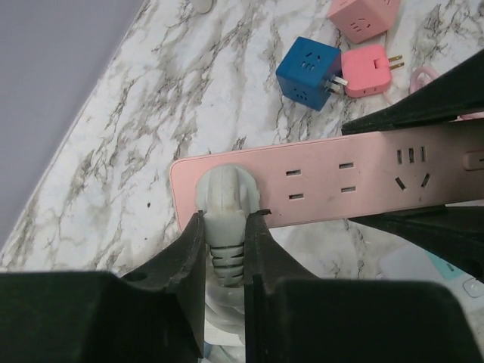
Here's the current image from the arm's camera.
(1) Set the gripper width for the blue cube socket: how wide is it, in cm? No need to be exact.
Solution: 6
